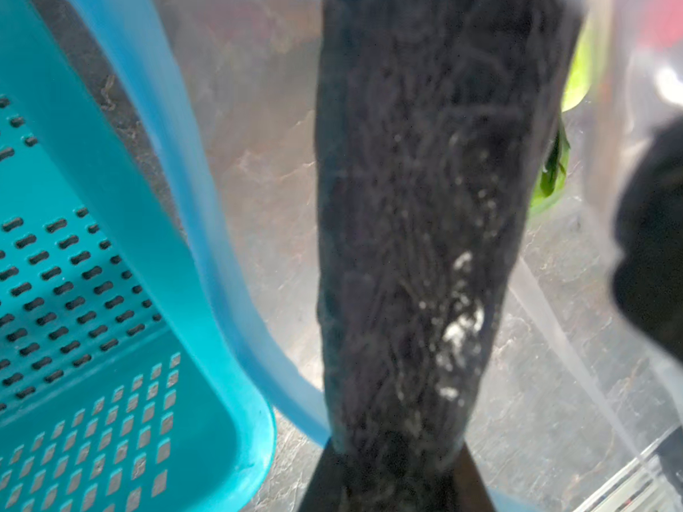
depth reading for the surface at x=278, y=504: 28.2 centimeters
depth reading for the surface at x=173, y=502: 15.0 centimeters
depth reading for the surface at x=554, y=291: 28.2 centimeters
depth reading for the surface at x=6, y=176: 20.2 centimeters
